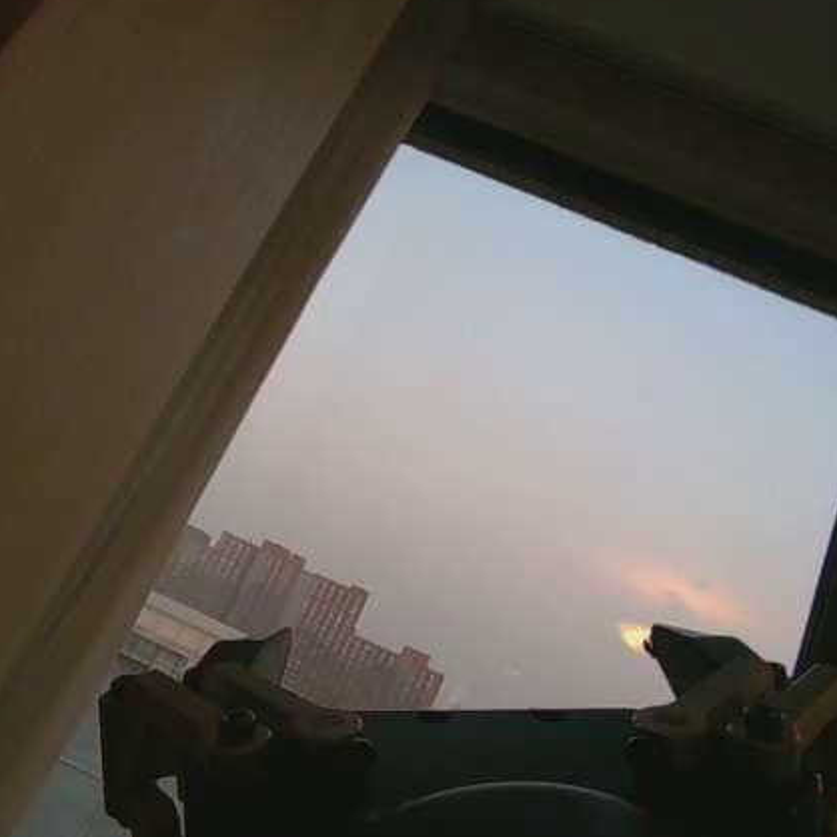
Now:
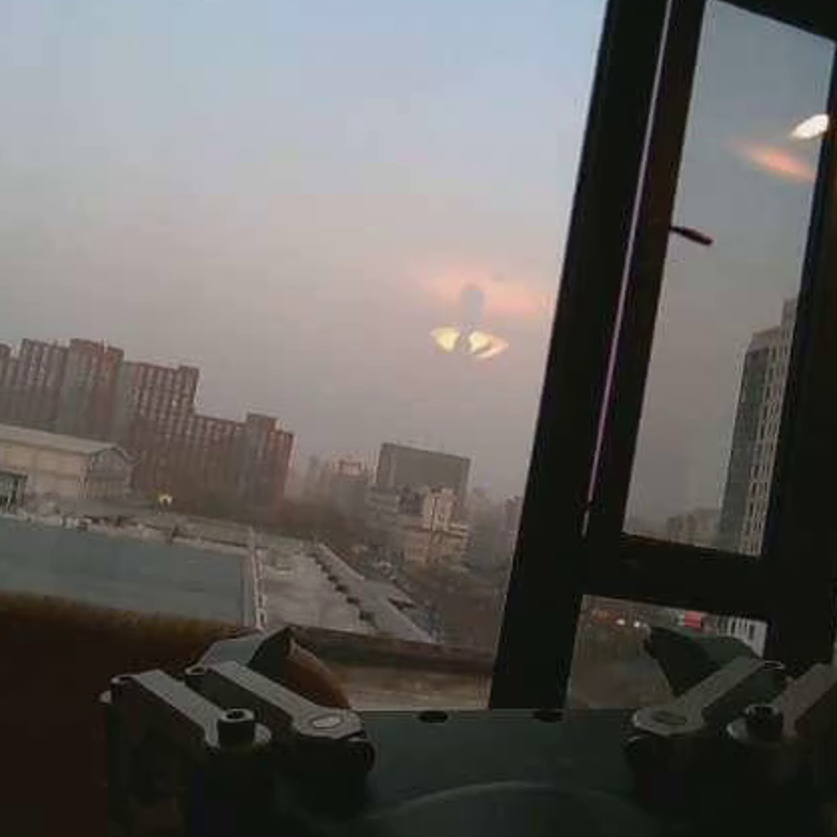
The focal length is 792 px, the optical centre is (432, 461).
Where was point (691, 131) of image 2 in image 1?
out of view
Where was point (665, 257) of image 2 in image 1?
out of view
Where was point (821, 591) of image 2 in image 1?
out of view
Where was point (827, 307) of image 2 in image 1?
out of view
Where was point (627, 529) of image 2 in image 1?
out of view
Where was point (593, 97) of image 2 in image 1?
out of view
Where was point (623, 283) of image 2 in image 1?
out of view
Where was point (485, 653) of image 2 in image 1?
out of view
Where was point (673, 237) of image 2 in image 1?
out of view
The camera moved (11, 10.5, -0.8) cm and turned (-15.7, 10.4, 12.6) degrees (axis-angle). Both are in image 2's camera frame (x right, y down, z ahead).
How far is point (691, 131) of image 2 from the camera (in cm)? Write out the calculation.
Match in image 1: out of view, so can't triangulate
Depth by eye ≈ 112.3 cm
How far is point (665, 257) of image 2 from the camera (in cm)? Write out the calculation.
Match in image 1: out of view, so can't triangulate
Depth by eye ≈ 110.3 cm
